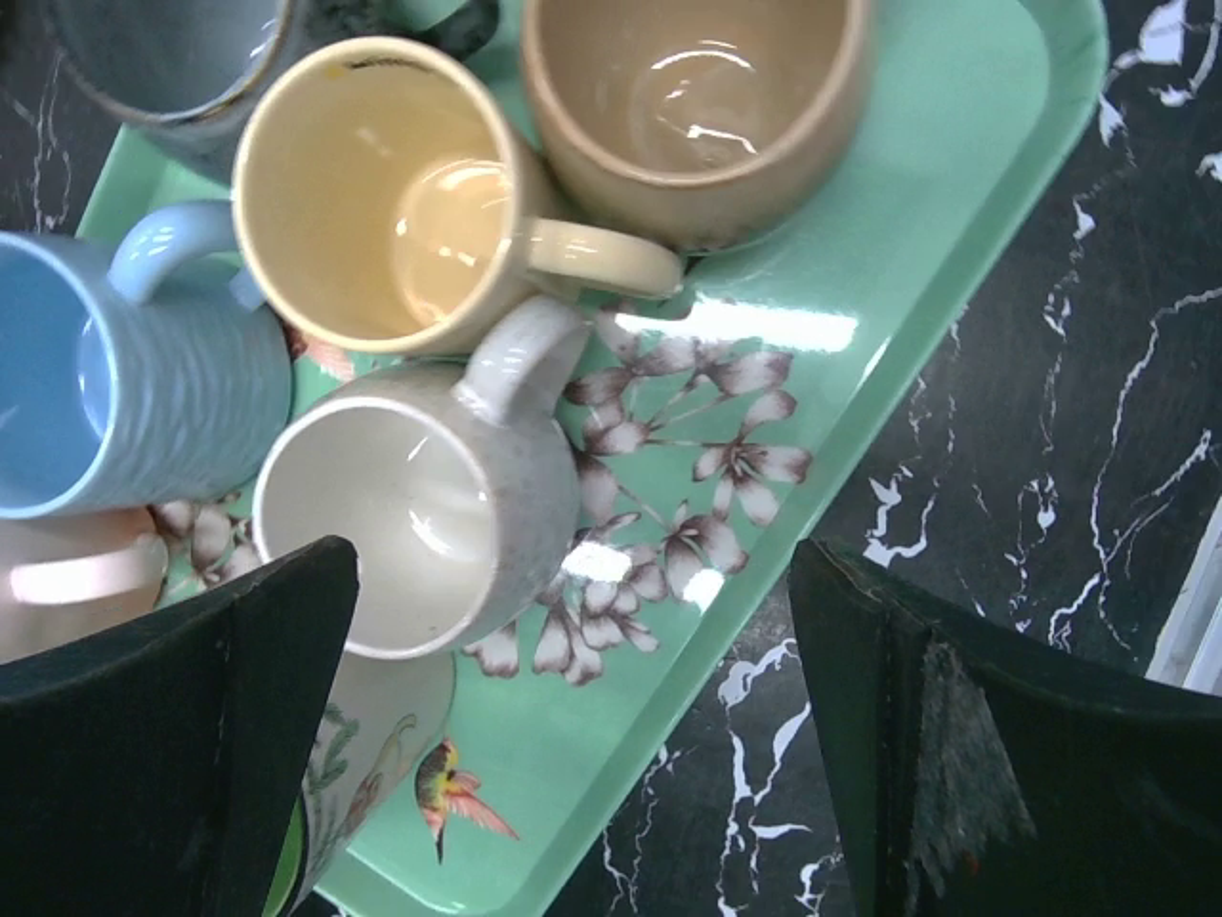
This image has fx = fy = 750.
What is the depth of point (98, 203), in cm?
29.8
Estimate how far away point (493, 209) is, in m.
0.28
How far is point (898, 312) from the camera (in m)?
0.27
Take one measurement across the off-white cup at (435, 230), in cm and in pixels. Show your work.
Real size ≈ 7.3 cm
Edge pixels: (336, 343), (520, 136)
Apparent size = √((520 − 336)² + (343 − 136)²) = 277 px
